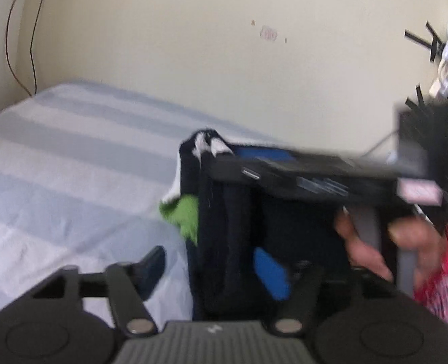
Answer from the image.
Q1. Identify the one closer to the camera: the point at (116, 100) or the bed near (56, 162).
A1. the bed near (56, 162)

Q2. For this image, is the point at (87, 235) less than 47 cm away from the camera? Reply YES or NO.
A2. YES

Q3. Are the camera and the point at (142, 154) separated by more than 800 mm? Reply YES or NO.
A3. NO

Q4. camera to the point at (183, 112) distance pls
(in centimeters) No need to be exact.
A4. approximately 55 cm

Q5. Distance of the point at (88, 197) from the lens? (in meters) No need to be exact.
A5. approximately 0.25 m

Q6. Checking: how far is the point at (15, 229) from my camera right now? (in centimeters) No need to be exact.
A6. approximately 18 cm

